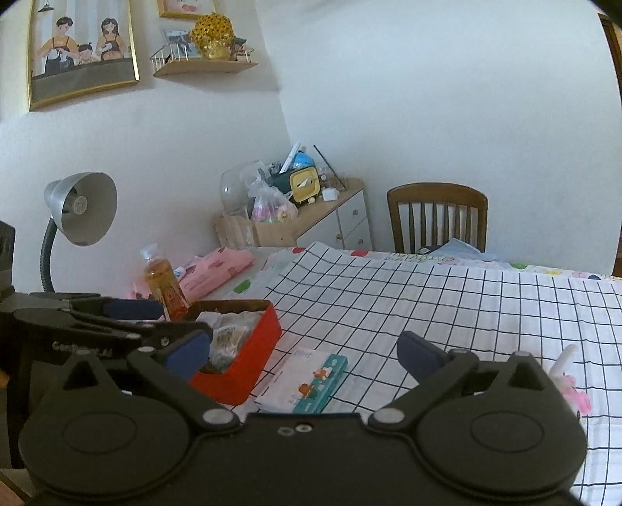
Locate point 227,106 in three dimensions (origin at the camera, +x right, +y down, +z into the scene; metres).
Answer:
(-0.326, -0.656, 1.036)

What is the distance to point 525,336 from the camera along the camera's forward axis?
1.109 ft

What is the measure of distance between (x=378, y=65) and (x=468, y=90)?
0.395m

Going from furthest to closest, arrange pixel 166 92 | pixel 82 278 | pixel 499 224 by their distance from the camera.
1. pixel 499 224
2. pixel 166 92
3. pixel 82 278

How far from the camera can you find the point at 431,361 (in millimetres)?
95

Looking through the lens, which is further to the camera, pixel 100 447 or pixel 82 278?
pixel 82 278

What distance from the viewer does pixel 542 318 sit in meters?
0.352

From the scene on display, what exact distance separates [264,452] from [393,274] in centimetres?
57.9

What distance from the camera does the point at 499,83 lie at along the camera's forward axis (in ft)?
2.514

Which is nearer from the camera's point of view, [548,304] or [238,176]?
[548,304]

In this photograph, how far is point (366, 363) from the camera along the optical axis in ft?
1.310

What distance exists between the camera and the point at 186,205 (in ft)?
3.092

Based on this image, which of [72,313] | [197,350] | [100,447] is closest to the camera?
[100,447]

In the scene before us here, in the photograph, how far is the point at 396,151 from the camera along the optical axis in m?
1.158

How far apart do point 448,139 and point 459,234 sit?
1.309 ft

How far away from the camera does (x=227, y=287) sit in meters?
0.728

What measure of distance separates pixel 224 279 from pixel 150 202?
38.1cm

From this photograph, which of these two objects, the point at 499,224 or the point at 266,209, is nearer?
the point at 266,209

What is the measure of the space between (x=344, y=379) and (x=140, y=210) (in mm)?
787

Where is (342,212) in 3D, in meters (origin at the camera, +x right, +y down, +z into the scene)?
(0.146, -0.214, 1.137)

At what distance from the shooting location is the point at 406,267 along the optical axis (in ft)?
1.991

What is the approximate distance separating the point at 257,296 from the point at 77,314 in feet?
1.680

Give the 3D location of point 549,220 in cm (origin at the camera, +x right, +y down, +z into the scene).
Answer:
(103.7, -19.4, 89.8)
